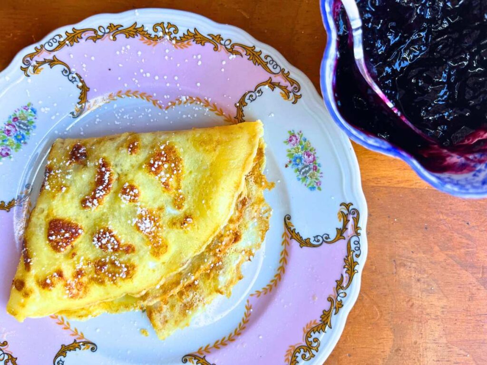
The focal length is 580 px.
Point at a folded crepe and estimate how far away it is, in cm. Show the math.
Pixel: (143, 225)
Edges: (13, 281), (262, 168)
Span in pixels = sqrt((262 - 13)**2 + (281 - 168)**2) = 273 px
Actual span ~ 15.7 cm
Distance = focal length * actual span / span in pixels = 580 * 15.7 / 273 = 33.4 cm
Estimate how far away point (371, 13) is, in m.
0.296
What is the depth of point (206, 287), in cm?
36.3
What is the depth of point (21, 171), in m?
0.360
